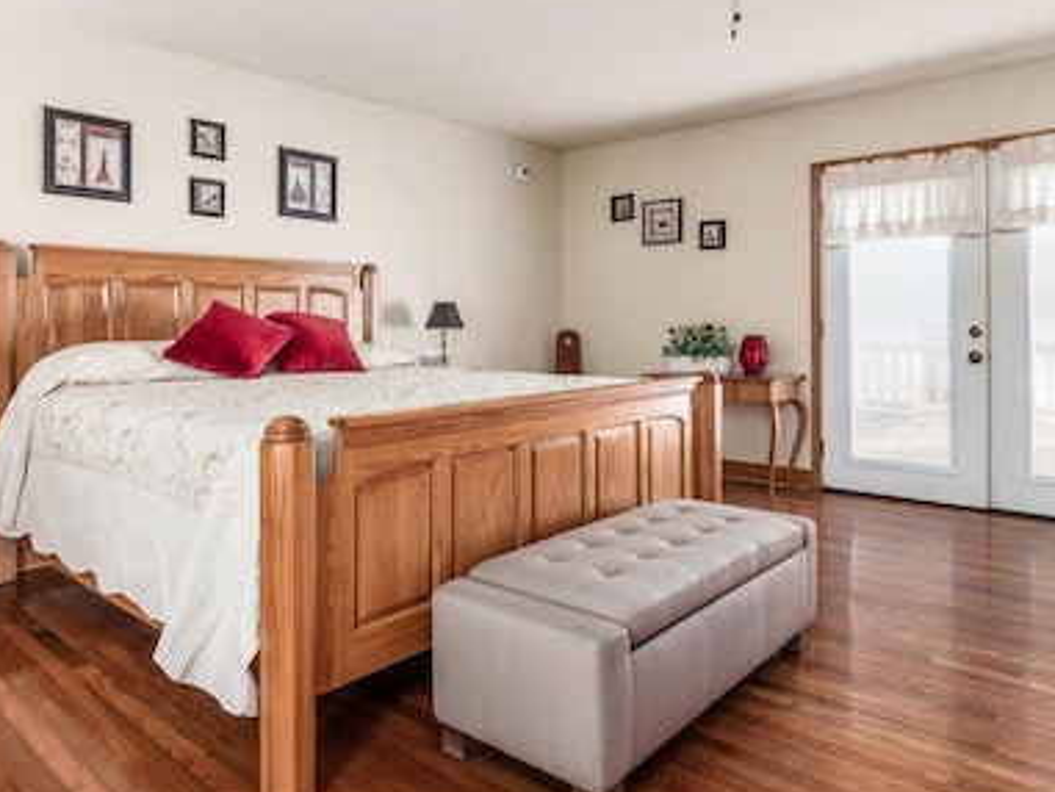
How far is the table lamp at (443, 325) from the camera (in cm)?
511.5
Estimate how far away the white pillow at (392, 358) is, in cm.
421.5
